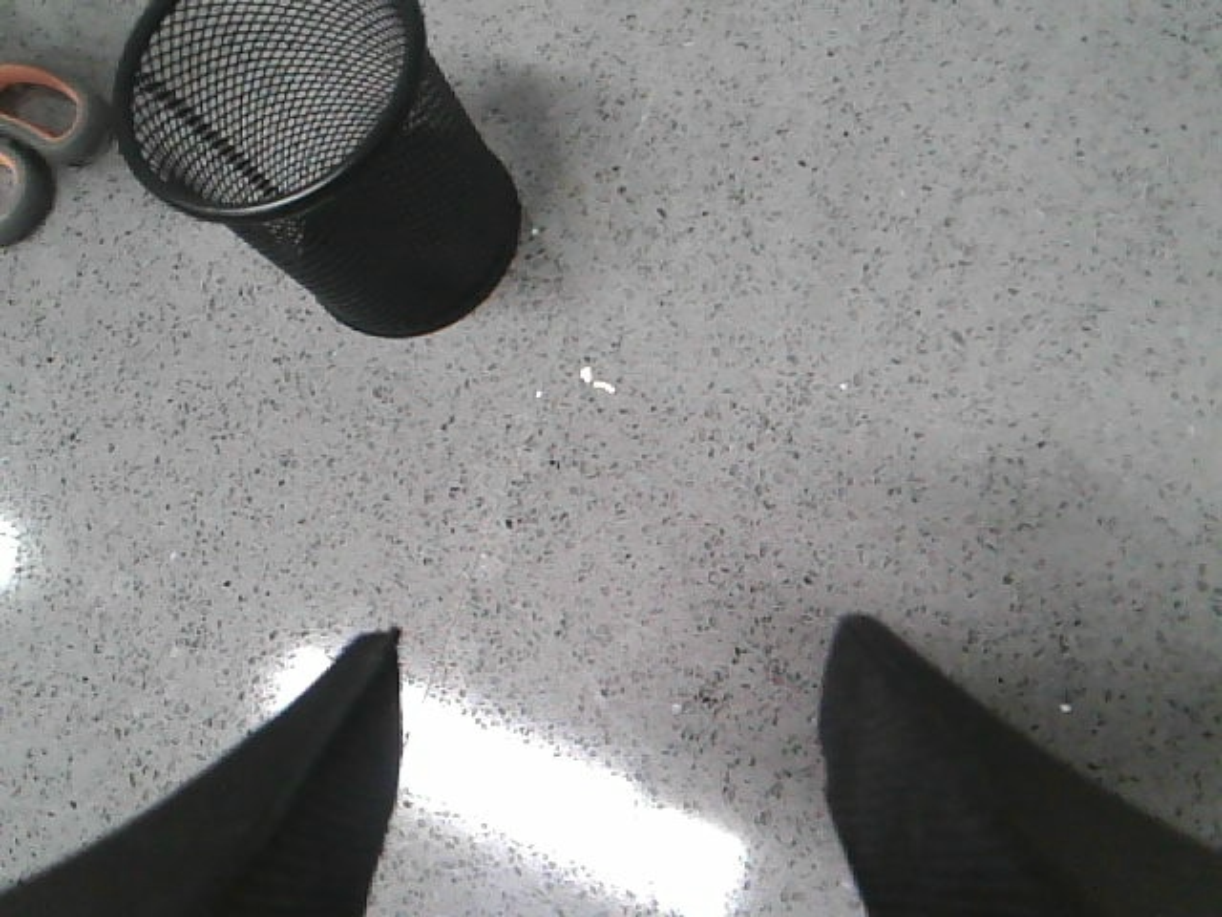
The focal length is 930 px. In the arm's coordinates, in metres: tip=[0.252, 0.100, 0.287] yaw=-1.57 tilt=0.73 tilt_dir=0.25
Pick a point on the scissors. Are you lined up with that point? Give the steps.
Scissors: pixel (31, 148)
Where the gripper would land if lowered straight down: (752, 734)
Offset right in the picture ≈ -0.274 m
Offset up in the picture ≈ 0.241 m
Picture right, in the arm's axes = (cos(yaw), sin(yaw)) = (cos(-1.57), sin(-1.57)) = (0.001, -1.000)
Picture up, in the arm's axes = (-sin(yaw), cos(yaw)) = (1.000, 0.001)
Move = offset right * picture right + offset up * picture up = -0.274 * (0.001, -1.000) + 0.241 * (1.000, 0.001) = (0.241, 0.274) m
Goal = tip + move = (0.252, 0.100) + (0.241, 0.274) = (0.493, 0.374) m
Distance to move = sqrt(0.241^2 + 0.274^2) = 0.365 m
Lined up (within 0.02 m)? 0.365 >= 0.02, so no
